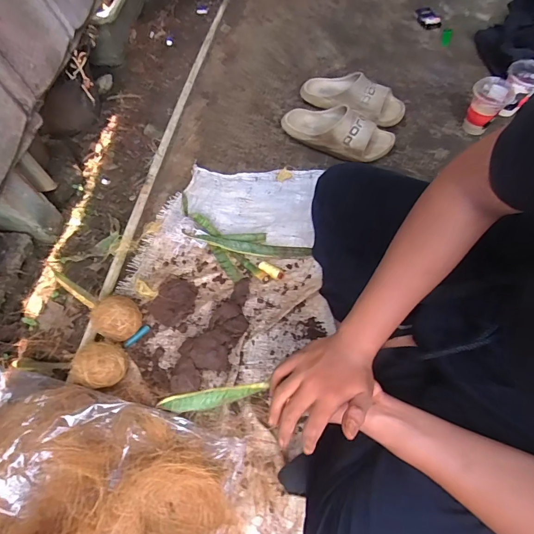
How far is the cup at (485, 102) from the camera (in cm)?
94.0
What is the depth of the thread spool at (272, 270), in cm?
77.2
